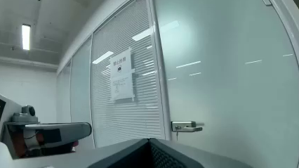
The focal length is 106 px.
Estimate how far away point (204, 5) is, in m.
0.61
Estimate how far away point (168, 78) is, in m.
0.75
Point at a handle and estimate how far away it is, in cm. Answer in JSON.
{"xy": [185, 128], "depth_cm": 65.1}
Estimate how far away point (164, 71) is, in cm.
76.2
